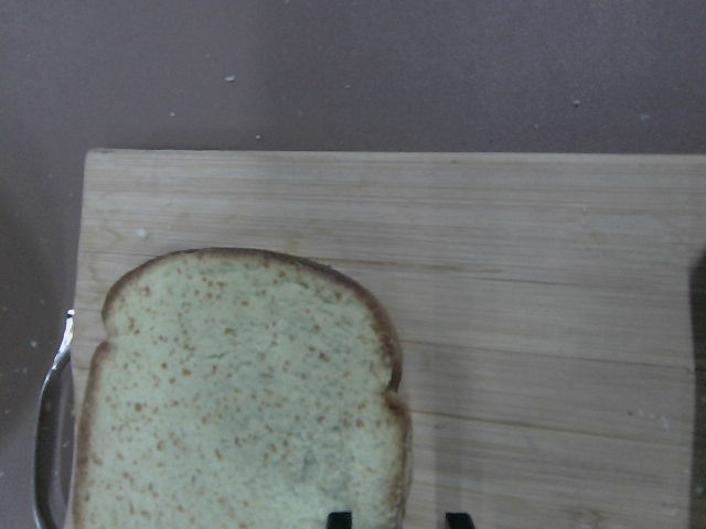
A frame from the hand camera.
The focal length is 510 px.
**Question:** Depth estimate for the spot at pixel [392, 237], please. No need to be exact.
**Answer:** Roughly 17 cm

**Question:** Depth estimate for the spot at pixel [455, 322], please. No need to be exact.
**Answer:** Roughly 17 cm

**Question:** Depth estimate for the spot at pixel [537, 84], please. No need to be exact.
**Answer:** Roughly 18 cm

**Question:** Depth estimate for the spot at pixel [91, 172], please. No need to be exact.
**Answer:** Roughly 20 cm

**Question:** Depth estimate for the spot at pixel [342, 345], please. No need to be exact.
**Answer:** Roughly 16 cm

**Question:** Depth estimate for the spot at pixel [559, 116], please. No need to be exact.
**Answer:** Roughly 18 cm

